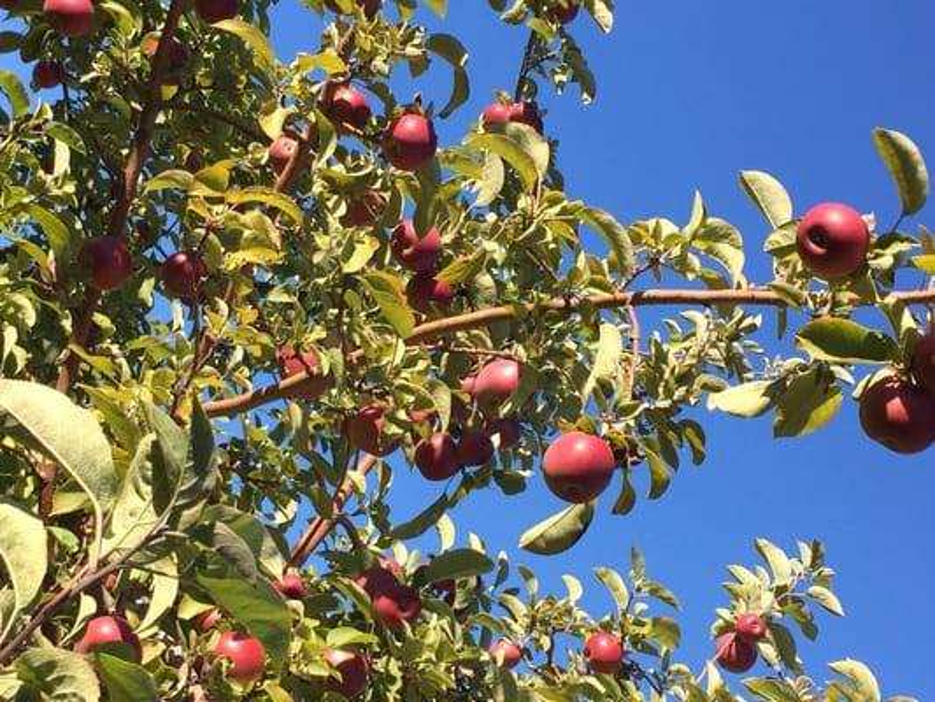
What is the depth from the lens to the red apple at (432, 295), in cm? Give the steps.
Edges: (406, 293), (453, 293)
Actual size parallel to the image plane: about 13.7 cm
Size in pixels = 453 - 406 = 47 px
Focal length: about 1030 px
Depth = focal length * actual size / size in pixels = 1030 * 13.7 / 47 = 300.2 cm
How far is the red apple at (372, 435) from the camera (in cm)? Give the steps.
Edges: (362, 406), (383, 455)
Actual size parallel to the image plane: about 16.4 cm
Size in pixels = sqrt((383 - 362)^2 + (455 - 406)^2) = 53 px
Depth = focal length * actual size / size in pixels = 1030 * 16.4 / 53 = 318.7 cm
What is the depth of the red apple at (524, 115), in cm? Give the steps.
Edges: (511, 108), (542, 121)
Actual size parallel to the image plane: about 13.5 cm
Size in pixels = sqrt((542 - 511)^2 + (121 - 108)^2) = 34 px
Depth = focal length * actual size / size in pixels = 1030 * 13.5 / 34 = 409.0 cm
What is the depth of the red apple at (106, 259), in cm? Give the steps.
Edges: (107, 235), (107, 290)
Actual size parallel to the image plane: about 17.1 cm
Size in pixels = 290 - 235 = 55 px
Depth = focal length * actual size / size in pixels = 1030 * 17.1 / 55 = 320.2 cm
